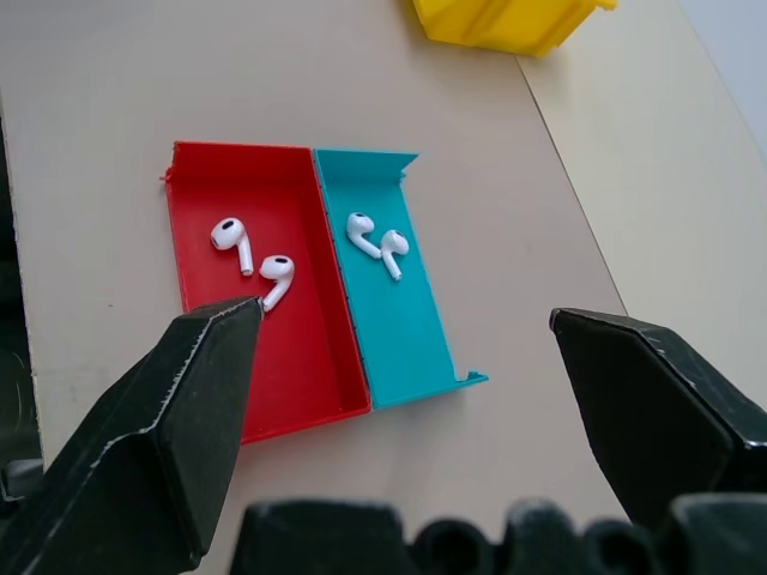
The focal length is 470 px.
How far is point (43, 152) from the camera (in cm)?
23.5
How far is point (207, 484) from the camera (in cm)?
7.0
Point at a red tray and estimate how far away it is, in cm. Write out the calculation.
Location: (307, 383)
Endpoints: (182, 300), (337, 262)
Size in pixels = √((337 - 182)² + (300 - 262)²) = 160 px
Actual size ≈ 7.9 cm
Depth = focal length · actual size / size in pixels = 470 · 7.9 / 160 = 23.2 cm
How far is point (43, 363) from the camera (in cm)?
20.4
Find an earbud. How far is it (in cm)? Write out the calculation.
Location: (230, 234)
Endpoints: (218, 224), (251, 257)
Size in pixels = √((251 - 218)² + (257 - 224)²) = 47 px
Actual size ≈ 2.4 cm
Depth = focal length · actual size / size in pixels = 470 · 2.4 / 47 = 24.0 cm
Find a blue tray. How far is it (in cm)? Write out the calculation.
Location: (396, 316)
Endpoints: (370, 152), (431, 394)
Size in pixels = √((431 - 370)² + (394 - 152)²) = 250 px
Actual size ≈ 14.9 cm
Depth = focal length · actual size / size in pixels = 470 · 14.9 / 250 = 28.0 cm
